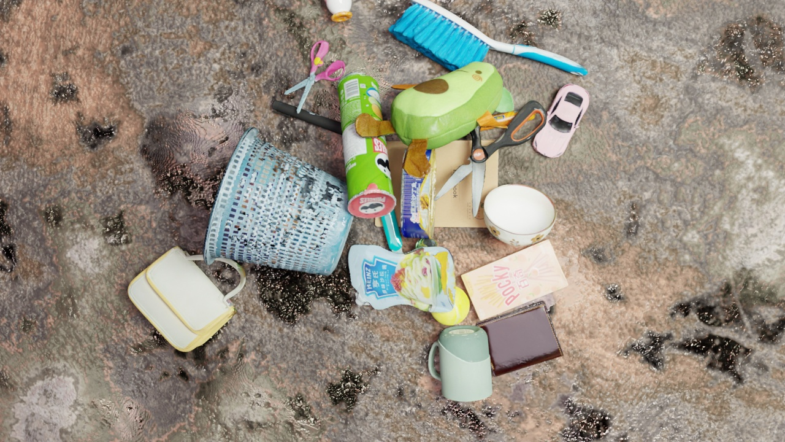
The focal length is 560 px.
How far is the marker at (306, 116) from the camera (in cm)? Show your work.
Opposite edges: (272, 103), (341, 128)
Physical span across the view ≈ 12.6 cm
Span in pixels = √((341 − 272)² + (128 − 103)²) = 73 px
Depth = focal length × physical span / span in pixels = 560 × 12.6 / 73 = 96.7 cm
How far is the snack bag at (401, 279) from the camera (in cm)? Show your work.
Opposite edges: (350, 277), (455, 279)
Physical span across the view ≈ 17.3 cm
Span in pixels = √((455 − 350)² + (279 − 277)²) = 105 px
Depth = focal length × physical span / span in pixels = 560 × 17.3 / 105 = 92.3 cm
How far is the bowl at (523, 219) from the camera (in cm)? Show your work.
Opposite edges: (484, 215), (555, 215)
Physical span across the view ≈ 11.5 cm
Span in pixels = 555 − 484 = 71 px
Depth = focal length × physical span / span in pixels = 560 × 11.5 / 71 = 90.7 cm
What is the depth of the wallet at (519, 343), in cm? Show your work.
Opposite edges: (489, 350), (554, 328)
Physical span across the view ≈ 11.4 cm
Span in pixels = √((554 − 489)² + (350 − 328)²) = 69 px
Depth = focal length × physical span / span in pixels = 560 × 11.4 / 69 = 92.5 cm
